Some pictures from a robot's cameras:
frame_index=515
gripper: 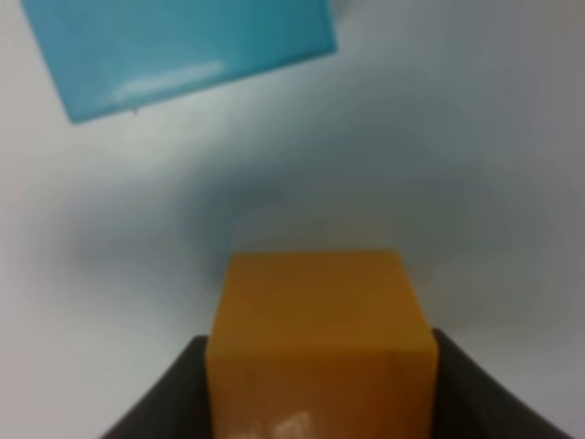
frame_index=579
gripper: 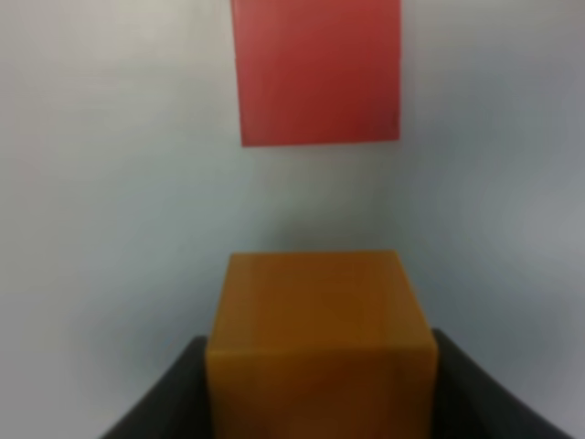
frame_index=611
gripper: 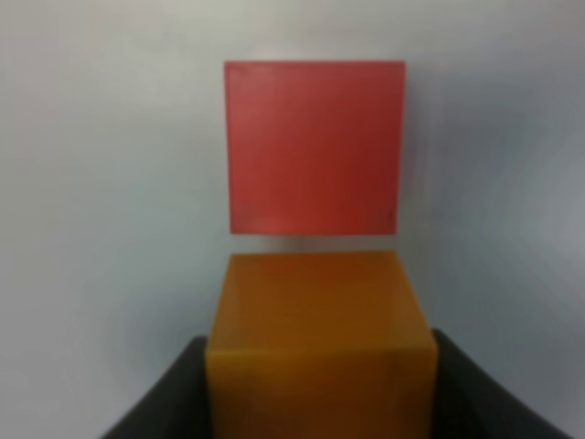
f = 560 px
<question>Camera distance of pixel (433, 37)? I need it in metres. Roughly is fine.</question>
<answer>0.17 m</answer>
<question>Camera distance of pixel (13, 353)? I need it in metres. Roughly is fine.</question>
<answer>0.20 m</answer>
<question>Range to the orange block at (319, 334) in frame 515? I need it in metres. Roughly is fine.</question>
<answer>0.11 m</answer>
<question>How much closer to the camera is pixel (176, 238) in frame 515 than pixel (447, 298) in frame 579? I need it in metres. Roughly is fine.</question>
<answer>0.08 m</answer>
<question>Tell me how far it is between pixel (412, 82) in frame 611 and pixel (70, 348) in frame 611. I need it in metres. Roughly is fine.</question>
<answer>0.15 m</answer>
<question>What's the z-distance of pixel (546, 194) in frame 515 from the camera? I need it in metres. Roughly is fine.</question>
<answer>0.14 m</answer>
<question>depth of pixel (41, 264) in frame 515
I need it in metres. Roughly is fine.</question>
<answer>0.14 m</answer>
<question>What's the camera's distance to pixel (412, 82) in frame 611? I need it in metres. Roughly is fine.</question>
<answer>0.18 m</answer>
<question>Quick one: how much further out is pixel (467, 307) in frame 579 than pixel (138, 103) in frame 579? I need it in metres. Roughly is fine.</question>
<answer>0.03 m</answer>
